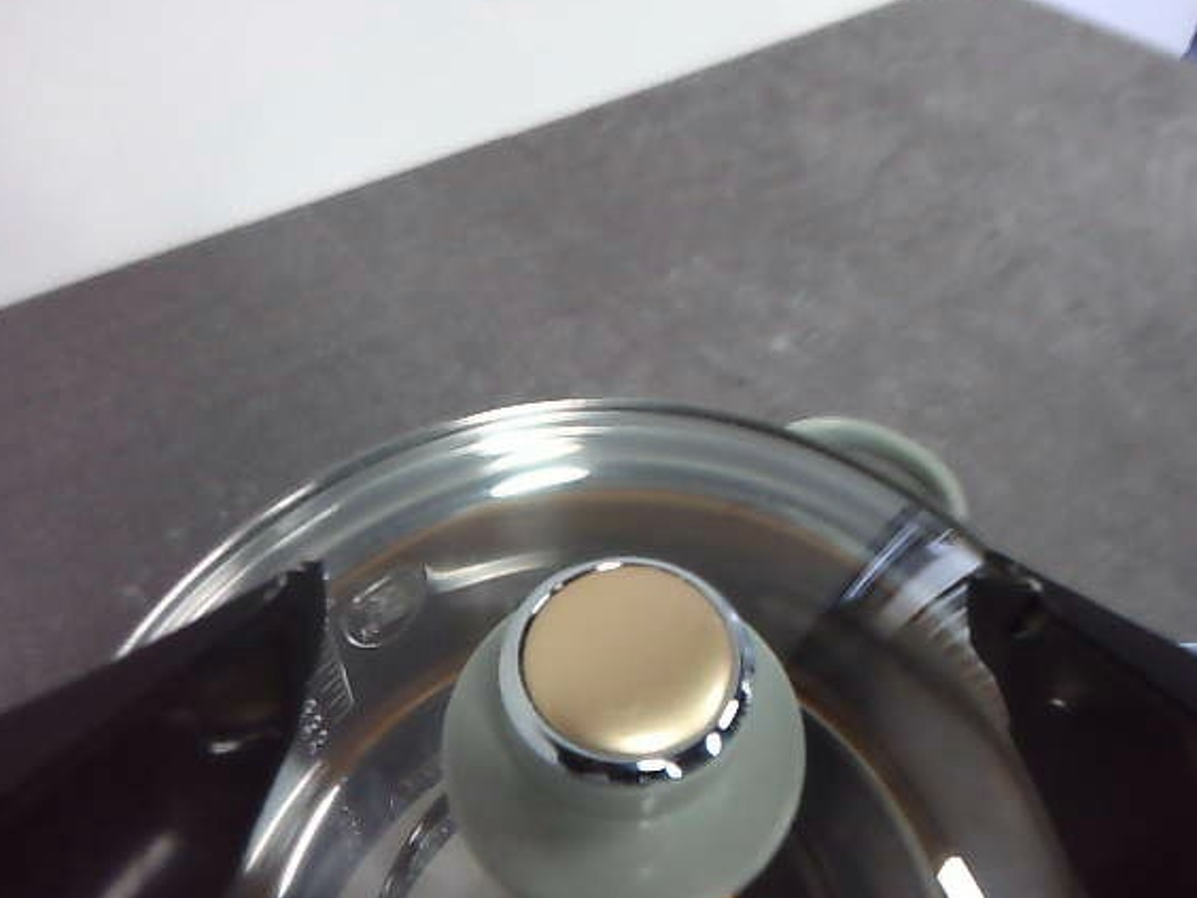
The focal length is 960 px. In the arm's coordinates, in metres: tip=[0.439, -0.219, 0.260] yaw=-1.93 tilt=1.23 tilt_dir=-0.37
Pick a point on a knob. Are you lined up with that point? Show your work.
Knob: at (625, 722)
Spot straight below the gripper: (647, 787)
Gap right in the picture ~ -0.004 m
Gap up in the picture ~ 0.011 m
Picture right, in the arm's axes = (cos(yaw), sin(yaw)) = (cos(-1.93), sin(-1.93)) = (-0.352, -0.936)
Picture up, in the arm's axes = (-sin(yaw), cos(yaw)) = (0.936, -0.352)
Move = gap right * picture right + gap up * picture up = -0.004 * (-0.352, -0.936) + 0.011 * (0.936, -0.352) = (0.012, 0.000) m
Target = tip + move = (0.439, -0.219) + (0.012, 0.000) = (0.451, -0.219) m
Length of the move = sqrt(0.012**2 + 0.000**2) = 0.012 m
Lined up (within 0.02 m)? 0.012 < 0.02, so yes
